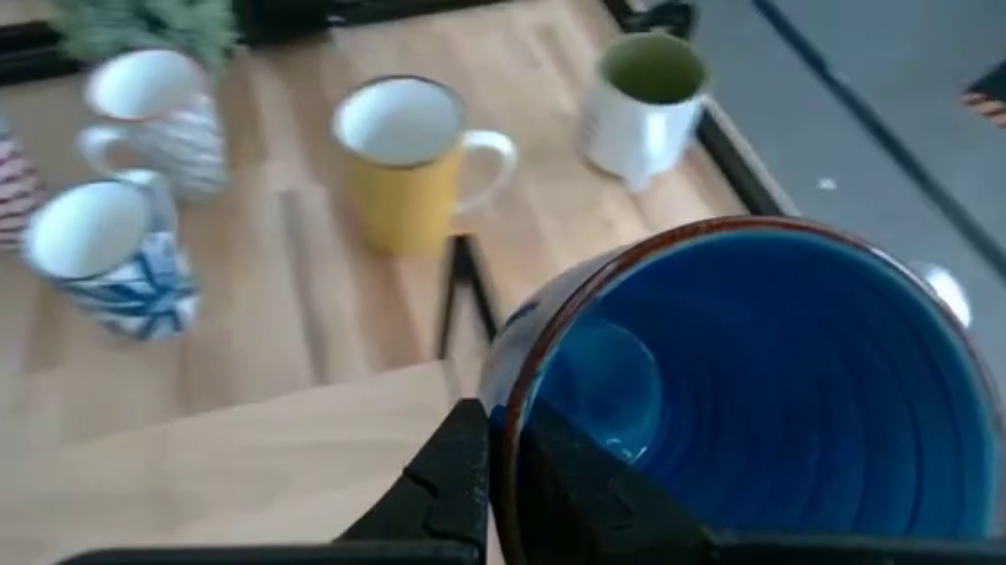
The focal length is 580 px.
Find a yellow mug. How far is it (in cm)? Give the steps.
Pixel: (404, 135)
Edges: (357, 209), (463, 103)
Apparent span = √((463 − 357)² + (209 − 103)²) = 150 px
True span ≈ 11.2 cm
Distance from the camera = focal length × true span ÷ apparent span = 580 × 11.2 ÷ 150 = 43.3 cm
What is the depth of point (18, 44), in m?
0.621
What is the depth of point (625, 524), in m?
0.062
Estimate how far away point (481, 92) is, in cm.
61.1
